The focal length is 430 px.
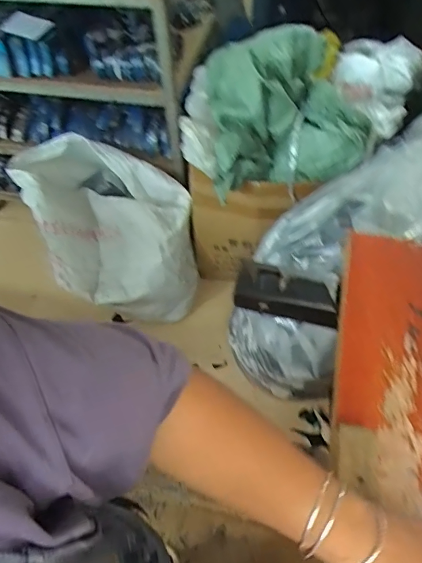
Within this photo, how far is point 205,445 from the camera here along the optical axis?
32.8 cm

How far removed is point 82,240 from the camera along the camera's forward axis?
1461mm

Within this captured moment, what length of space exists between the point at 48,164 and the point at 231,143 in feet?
2.213

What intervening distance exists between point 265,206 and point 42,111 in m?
0.825

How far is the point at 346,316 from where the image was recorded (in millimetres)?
589

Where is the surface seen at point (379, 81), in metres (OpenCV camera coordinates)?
(0.472, -0.560, 1.250)

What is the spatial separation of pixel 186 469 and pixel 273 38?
132.9 centimetres

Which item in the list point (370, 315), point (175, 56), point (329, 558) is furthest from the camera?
point (175, 56)

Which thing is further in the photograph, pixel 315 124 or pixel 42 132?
pixel 42 132

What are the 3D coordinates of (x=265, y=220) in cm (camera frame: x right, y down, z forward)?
(18.3, -20.4, 146.8)

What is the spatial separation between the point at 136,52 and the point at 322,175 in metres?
0.663

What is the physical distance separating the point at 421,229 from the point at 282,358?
1.401 ft

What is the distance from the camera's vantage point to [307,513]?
317 mm

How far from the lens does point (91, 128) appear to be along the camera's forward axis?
5.267ft

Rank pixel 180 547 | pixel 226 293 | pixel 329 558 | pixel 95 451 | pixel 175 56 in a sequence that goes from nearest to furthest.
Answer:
pixel 95 451 < pixel 329 558 < pixel 180 547 < pixel 175 56 < pixel 226 293

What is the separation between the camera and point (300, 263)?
1.028 meters

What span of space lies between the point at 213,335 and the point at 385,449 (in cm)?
140.0

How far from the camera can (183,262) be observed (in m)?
1.621

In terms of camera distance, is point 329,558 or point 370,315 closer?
point 329,558

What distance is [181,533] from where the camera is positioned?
1.189 meters

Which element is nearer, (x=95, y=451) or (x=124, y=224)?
(x=95, y=451)

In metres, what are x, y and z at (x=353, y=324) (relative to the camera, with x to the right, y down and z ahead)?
(0.189, 0.058, 0.576)

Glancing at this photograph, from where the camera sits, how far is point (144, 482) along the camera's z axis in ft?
4.114
